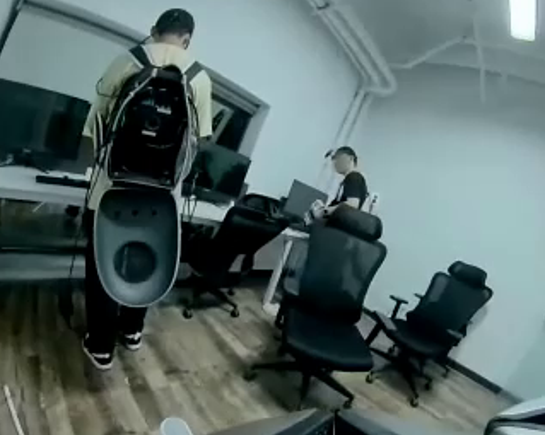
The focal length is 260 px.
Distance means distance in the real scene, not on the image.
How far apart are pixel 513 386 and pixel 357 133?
3.731 metres

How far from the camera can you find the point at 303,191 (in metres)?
2.897

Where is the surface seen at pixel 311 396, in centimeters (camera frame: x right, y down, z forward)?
(19.4, 108.1, 131.0)

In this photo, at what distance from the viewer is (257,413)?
1.097 meters

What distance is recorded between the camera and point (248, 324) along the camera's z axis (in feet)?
6.506

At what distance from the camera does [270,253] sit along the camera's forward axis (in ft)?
10.588

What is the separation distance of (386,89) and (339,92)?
0.619 m

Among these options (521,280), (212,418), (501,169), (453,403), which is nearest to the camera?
(212,418)

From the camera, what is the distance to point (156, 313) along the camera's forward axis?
1783 millimetres

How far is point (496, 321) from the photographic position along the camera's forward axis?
182.1cm

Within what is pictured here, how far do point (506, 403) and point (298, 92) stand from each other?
13.214ft

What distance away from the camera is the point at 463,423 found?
3.812 ft

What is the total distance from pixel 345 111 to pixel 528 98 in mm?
2273

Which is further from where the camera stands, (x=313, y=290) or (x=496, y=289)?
(x=496, y=289)

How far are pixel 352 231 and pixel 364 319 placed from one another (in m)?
1.751

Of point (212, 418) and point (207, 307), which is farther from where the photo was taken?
point (207, 307)

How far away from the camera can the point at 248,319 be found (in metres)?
2.065

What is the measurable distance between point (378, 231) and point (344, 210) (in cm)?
26.4

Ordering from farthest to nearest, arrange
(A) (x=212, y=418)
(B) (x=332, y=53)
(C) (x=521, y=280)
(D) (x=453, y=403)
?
(B) (x=332, y=53), (C) (x=521, y=280), (D) (x=453, y=403), (A) (x=212, y=418)

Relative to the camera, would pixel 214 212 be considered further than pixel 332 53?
No

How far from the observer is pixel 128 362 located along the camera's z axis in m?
1.227

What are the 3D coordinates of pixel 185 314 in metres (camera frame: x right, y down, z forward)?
(-0.675, 0.695, 1.857)

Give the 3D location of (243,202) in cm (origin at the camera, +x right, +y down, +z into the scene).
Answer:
(-18.7, -10.0, 173.0)
